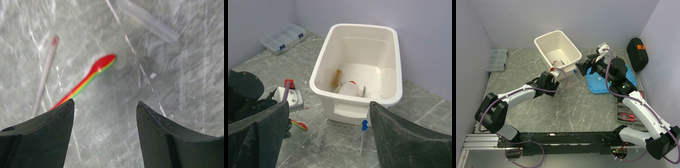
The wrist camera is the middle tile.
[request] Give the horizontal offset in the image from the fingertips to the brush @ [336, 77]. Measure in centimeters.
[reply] right by 1.3 centimeters
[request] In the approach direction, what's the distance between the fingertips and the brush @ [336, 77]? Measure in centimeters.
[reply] 31.8 centimeters
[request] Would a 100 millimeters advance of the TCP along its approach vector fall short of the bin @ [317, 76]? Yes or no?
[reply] yes
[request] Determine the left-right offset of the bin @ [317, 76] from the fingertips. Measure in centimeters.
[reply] left by 4.0 centimeters
